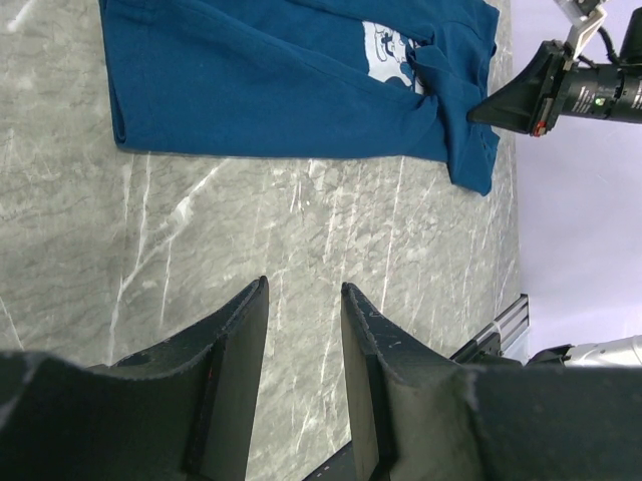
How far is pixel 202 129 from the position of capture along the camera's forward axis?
273 millimetres

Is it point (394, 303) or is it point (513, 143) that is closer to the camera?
point (394, 303)

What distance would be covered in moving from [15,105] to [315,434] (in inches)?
13.59

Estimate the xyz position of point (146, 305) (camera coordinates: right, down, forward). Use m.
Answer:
(-0.113, 0.041, 0.256)

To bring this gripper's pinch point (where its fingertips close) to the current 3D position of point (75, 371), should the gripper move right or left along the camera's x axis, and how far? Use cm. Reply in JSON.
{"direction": "left", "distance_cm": 1.9}

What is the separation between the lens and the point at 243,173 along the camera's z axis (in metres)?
0.31

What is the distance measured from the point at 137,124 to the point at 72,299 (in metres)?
0.11

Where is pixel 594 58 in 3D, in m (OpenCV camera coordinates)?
(0.485, -0.326, 0.685)

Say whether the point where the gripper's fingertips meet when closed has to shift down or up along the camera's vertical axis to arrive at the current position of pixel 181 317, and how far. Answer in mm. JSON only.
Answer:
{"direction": "down", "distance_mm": 34}

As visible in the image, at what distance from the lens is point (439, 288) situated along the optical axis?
55.0 cm

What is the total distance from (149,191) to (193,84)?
8.0cm

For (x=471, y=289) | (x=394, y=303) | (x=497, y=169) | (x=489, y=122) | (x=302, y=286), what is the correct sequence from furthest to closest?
(x=497, y=169), (x=471, y=289), (x=489, y=122), (x=394, y=303), (x=302, y=286)

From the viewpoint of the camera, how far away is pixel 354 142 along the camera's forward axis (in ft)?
1.28

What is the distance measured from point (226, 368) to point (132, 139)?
0.20 metres

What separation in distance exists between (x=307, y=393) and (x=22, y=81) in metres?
0.31

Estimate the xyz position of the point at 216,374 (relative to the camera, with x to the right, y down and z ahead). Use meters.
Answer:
(-0.021, 0.026, 0.078)

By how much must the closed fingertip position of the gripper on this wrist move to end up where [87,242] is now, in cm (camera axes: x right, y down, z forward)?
(-13.1, -1.8, 8.0)

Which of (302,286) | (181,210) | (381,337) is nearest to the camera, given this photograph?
(381,337)

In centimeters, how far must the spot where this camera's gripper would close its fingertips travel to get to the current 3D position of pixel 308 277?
21.4

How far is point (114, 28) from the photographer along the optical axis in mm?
232

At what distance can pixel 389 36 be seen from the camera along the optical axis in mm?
442

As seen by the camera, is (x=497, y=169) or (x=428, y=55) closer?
(x=428, y=55)

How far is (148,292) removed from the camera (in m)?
0.26

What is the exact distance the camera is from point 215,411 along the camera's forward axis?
7.8 centimetres

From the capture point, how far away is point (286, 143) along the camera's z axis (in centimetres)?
32.9

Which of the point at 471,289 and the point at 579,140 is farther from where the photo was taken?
the point at 579,140

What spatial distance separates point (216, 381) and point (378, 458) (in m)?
0.03
